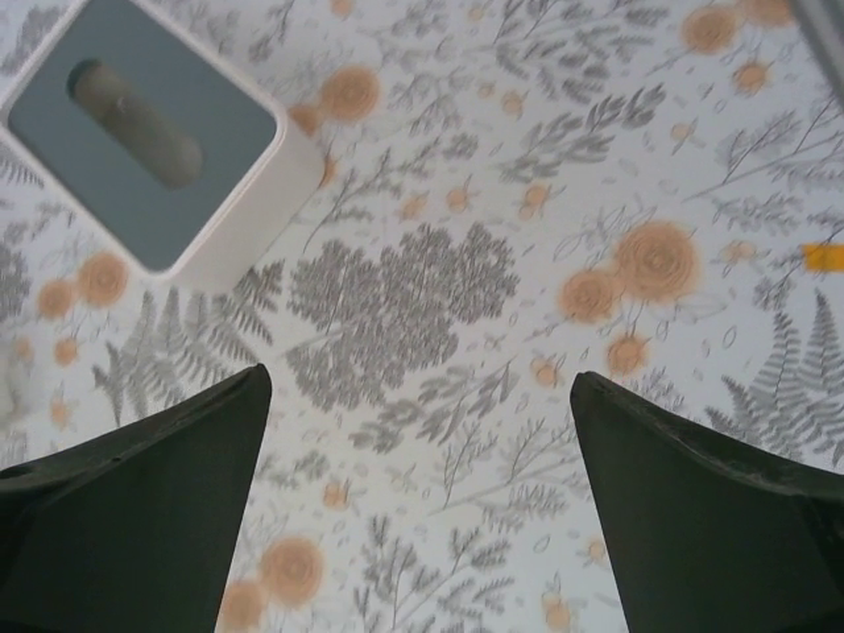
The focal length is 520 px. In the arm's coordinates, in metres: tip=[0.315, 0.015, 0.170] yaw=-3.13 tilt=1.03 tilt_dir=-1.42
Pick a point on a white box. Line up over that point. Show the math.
White box: at (158, 145)
Spot straight below the gripper: (482, 385)
Error right in the picture ≈ -0.181 m
Error up in the picture ≈ 0.138 m
Picture right, in the arm's axes = (cos(yaw), sin(yaw)) = (cos(-3.13), sin(-3.13)) = (-1.000, -0.012)
Picture up, in the arm's axes = (-sin(yaw), cos(yaw)) = (0.012, -1.000)
Move = error right × picture right + error up × picture up = -0.181 × (-1.000, -0.012) + 0.138 × (0.012, -1.000) = (0.183, -0.136) m
Goal = tip + move = (0.315, 0.015) + (0.183, -0.136) = (0.498, -0.121) m
Length of the move = √(0.183² + (-0.136)²) = 0.228 m
Lined up before the move (within 0.02 m)? 0.228 ≥ 0.02, so no
